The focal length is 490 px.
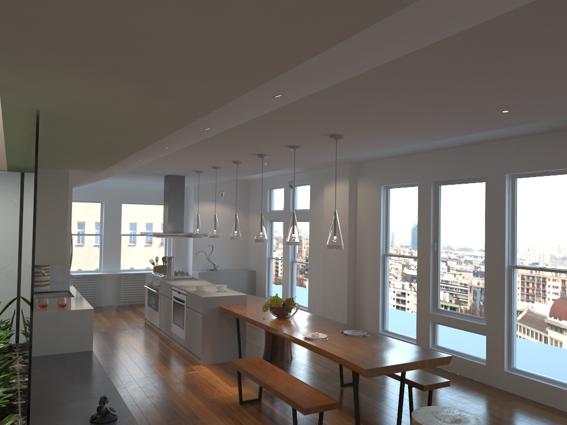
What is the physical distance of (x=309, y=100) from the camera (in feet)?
10.2

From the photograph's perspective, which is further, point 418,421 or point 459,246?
point 459,246

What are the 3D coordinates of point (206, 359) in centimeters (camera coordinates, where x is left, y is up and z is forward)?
(95, -181, 603)

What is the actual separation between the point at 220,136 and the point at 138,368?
3089mm

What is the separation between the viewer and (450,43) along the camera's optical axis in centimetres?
210

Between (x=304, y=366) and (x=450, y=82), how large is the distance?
4.31 metres

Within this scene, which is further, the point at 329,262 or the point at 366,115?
the point at 329,262

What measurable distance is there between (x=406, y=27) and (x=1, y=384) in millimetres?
3541

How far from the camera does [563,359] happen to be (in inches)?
189

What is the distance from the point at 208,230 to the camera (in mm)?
10620

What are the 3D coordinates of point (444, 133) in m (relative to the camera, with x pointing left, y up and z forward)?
(-1.34, 0.66, 4.08)

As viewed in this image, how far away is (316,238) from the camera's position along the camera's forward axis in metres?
8.61

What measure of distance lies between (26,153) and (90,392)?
1.97m

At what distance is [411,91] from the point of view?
9.32 ft

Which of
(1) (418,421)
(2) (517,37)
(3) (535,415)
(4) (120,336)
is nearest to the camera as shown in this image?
(2) (517,37)

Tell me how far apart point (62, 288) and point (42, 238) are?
6.65ft

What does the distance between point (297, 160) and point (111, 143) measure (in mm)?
2957

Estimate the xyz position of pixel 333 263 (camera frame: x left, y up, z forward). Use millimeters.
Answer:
(-801, -828, 7940)

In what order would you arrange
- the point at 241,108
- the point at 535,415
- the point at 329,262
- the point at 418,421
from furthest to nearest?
the point at 329,262
the point at 535,415
the point at 418,421
the point at 241,108

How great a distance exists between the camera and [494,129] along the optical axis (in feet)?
12.8

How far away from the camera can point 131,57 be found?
158cm

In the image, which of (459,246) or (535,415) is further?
(459,246)

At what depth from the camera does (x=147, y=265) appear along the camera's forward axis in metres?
10.6
